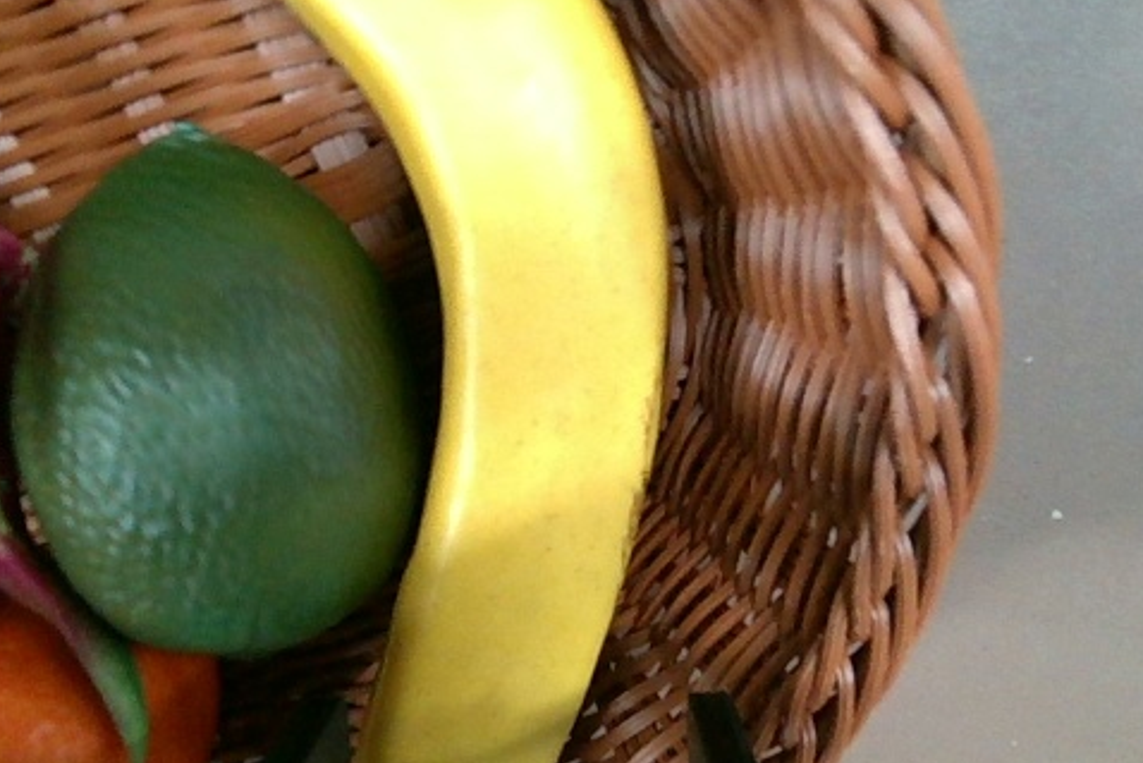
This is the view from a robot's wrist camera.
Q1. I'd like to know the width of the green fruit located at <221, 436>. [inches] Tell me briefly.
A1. In reality, the green fruit located at <221, 436> is 2.3in wide.

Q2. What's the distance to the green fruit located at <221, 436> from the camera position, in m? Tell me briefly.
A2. Looking through the camera, the green fruit located at <221, 436> is about 0.130m away.

